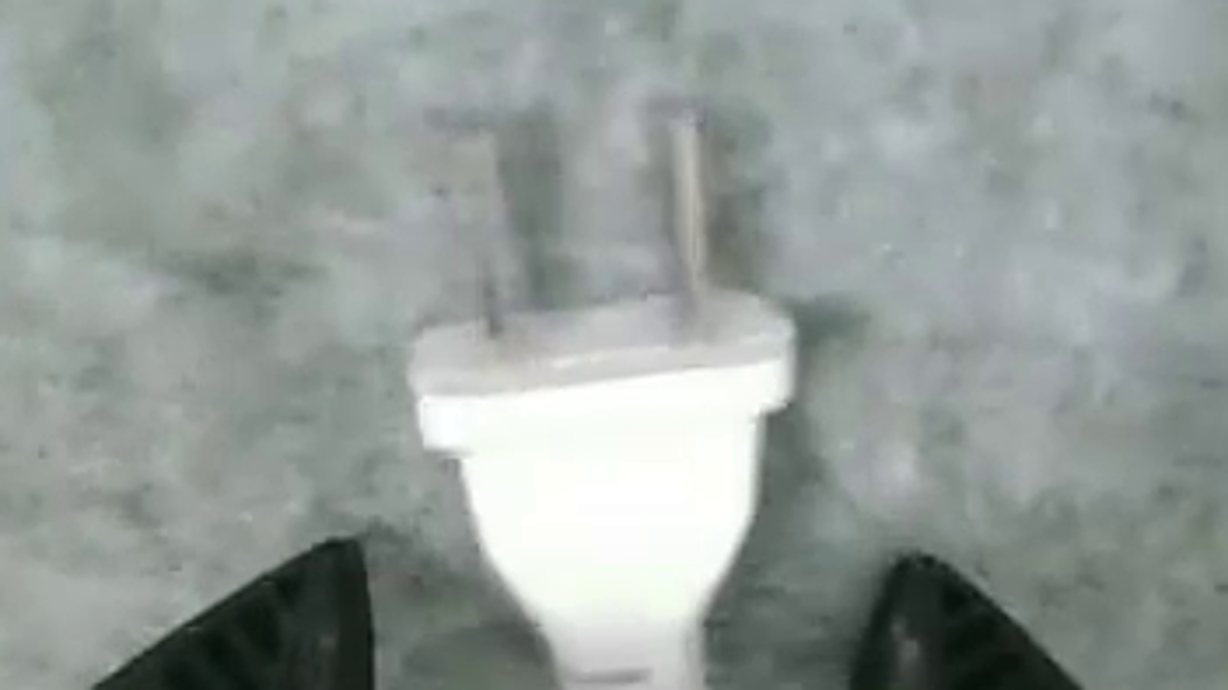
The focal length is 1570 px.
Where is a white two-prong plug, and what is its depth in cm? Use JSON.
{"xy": [600, 425], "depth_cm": 11.1}
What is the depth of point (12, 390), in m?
0.119
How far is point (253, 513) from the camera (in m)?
0.124
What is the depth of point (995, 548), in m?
0.123
